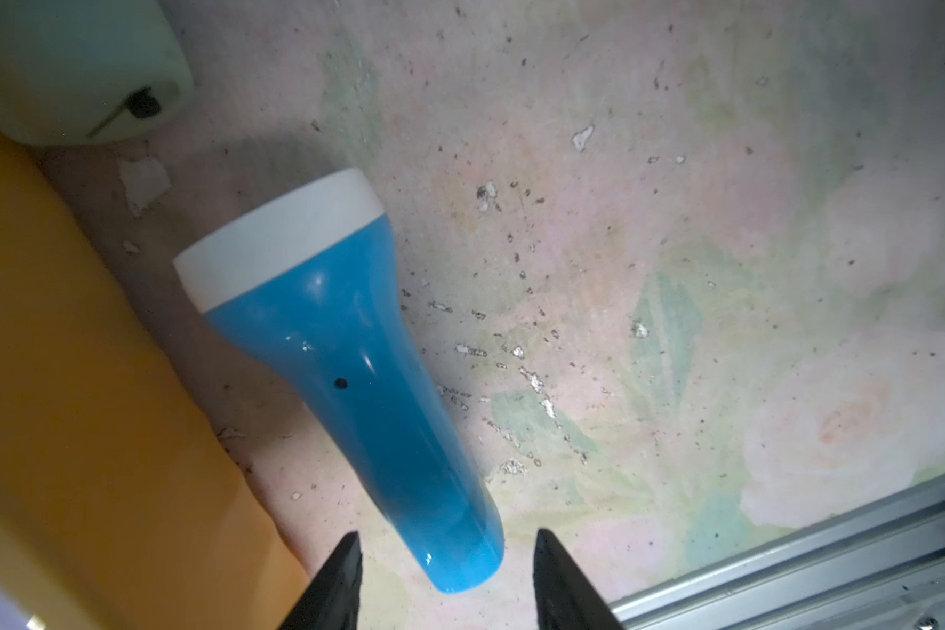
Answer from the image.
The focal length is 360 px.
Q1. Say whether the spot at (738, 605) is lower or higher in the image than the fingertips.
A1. In the image, the spot at (738, 605) appears lower than the fingertips.

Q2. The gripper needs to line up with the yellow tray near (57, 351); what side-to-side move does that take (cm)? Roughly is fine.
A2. Should be 8 cm left.

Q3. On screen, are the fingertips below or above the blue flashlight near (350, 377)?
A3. In the shot, the fingertips are below the blue flashlight near (350, 377).

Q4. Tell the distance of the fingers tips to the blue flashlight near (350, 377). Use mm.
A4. roughly 48 mm

